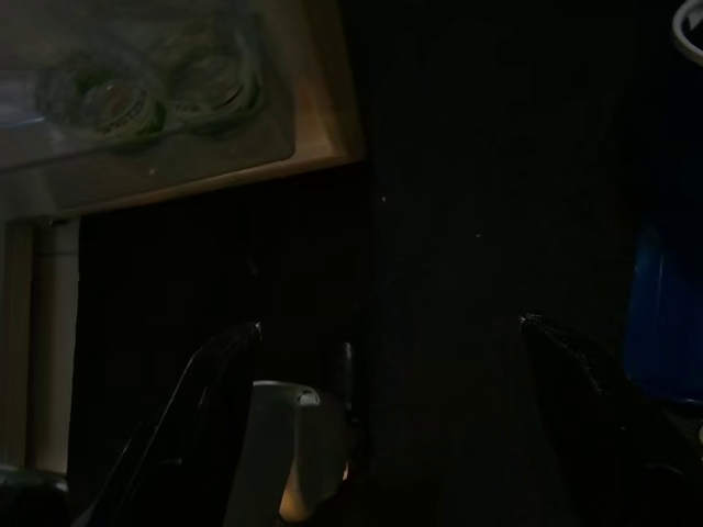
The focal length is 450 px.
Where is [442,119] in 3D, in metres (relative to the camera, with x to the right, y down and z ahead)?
(0.133, -0.204, 0.645)

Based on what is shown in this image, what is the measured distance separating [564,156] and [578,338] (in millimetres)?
606

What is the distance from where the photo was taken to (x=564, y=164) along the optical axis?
0.61 meters

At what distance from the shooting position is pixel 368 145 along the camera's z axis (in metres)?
0.65

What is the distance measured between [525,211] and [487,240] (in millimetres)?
67

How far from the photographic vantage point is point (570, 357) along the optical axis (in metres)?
0.09

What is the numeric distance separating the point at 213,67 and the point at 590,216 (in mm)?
522

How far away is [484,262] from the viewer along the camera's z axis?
0.61 meters

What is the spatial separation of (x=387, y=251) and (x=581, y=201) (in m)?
0.27

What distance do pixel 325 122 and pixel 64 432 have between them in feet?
2.11

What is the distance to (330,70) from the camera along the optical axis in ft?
1.23

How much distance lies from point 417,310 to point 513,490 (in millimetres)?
257

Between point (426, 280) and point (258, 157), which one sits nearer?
point (258, 157)

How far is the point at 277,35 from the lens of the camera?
0.29 m

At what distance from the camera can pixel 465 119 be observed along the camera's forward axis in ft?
2.10

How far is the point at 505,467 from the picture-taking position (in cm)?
57.1

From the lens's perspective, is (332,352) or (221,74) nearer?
(221,74)

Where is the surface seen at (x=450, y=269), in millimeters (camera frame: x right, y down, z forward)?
(139, 14, 618)

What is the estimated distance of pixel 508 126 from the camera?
0.63 m

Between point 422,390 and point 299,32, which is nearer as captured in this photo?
point 299,32

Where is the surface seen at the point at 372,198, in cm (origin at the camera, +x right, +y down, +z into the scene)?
(3.2, -8.8, 64.5)
